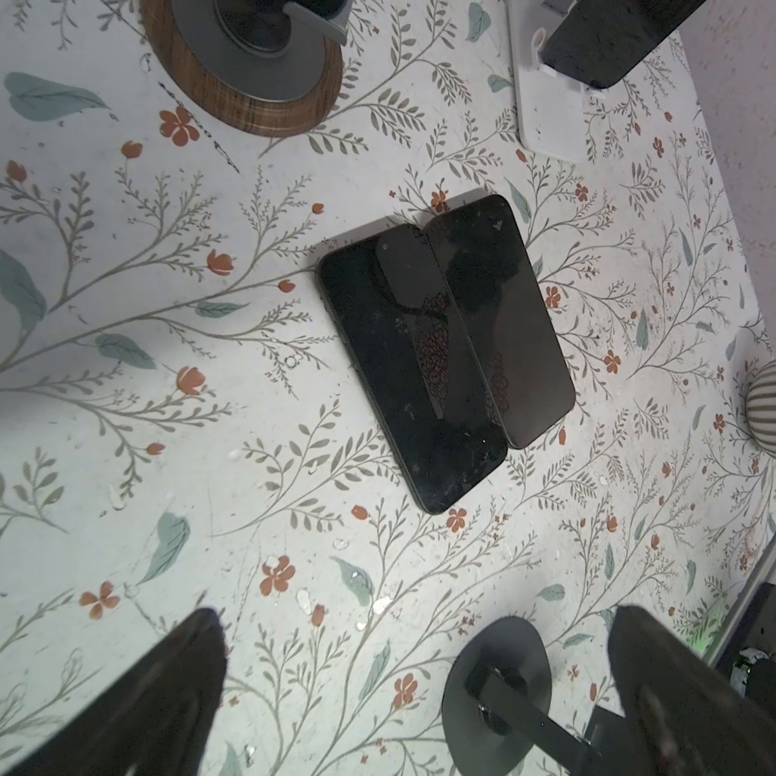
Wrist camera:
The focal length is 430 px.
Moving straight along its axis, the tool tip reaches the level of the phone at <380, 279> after 17.4 cm.
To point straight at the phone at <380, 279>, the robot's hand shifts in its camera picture up.
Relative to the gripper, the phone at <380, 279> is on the left.
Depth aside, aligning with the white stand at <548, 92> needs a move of 9.7 cm right and 12.5 cm up.
